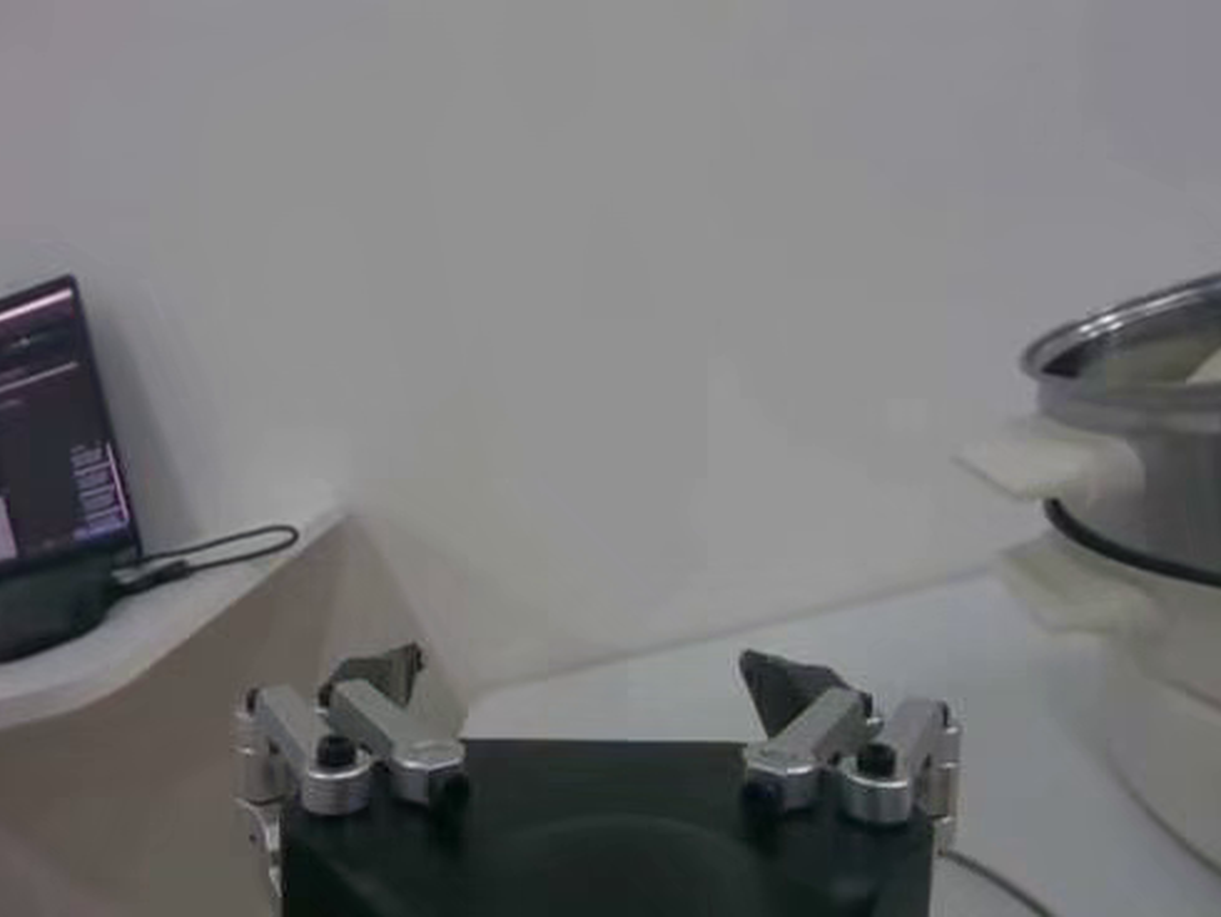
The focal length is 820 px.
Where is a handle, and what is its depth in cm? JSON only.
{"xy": [1042, 459], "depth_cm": 32.7}
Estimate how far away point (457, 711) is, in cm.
74.9
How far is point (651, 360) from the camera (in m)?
0.67
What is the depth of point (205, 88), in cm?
67.9
